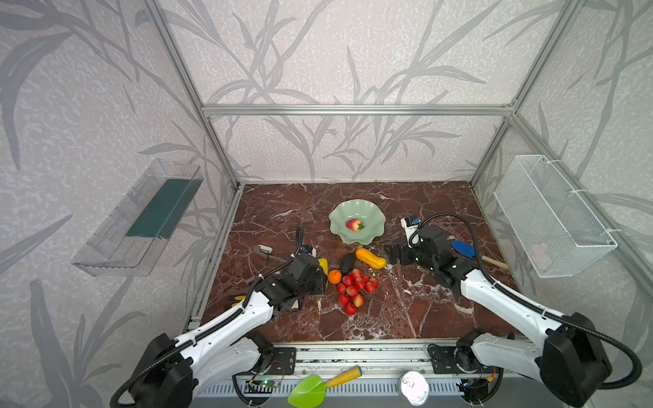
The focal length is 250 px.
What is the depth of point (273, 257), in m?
0.982
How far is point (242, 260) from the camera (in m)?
0.976
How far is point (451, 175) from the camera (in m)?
1.264
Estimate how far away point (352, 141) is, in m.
1.110
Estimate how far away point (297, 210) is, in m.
1.133
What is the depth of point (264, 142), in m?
1.102
